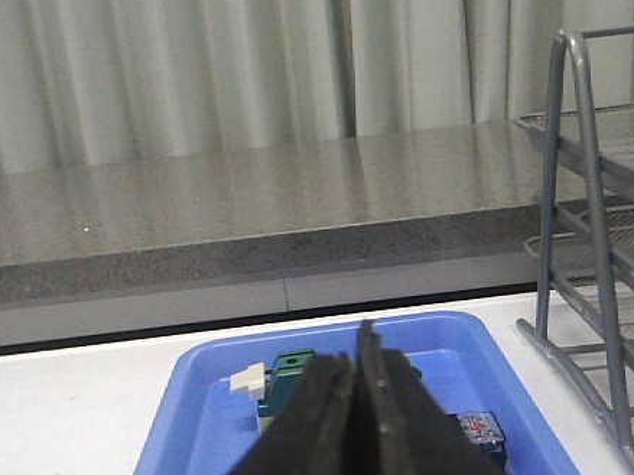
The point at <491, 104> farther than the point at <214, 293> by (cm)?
56.9
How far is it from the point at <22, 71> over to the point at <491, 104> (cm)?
86.1
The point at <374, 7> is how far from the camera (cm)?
128.5
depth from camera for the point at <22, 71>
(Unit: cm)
131.5
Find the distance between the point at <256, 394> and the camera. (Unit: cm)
53.0
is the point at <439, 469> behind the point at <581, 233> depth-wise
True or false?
false
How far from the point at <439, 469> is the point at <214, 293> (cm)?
68.7
